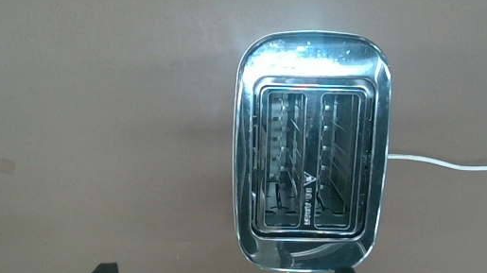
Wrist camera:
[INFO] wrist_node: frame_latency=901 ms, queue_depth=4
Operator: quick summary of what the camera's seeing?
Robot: A shiny metal two-slot toaster seen from above on a plain brownish surface, with a white cord running off to the right.
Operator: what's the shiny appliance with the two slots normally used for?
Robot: Toasting bread.
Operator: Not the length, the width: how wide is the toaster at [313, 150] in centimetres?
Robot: 15.4 cm
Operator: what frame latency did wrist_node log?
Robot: The logged frame latency was 901 ms.
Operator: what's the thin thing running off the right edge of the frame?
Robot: It's a white power cord.
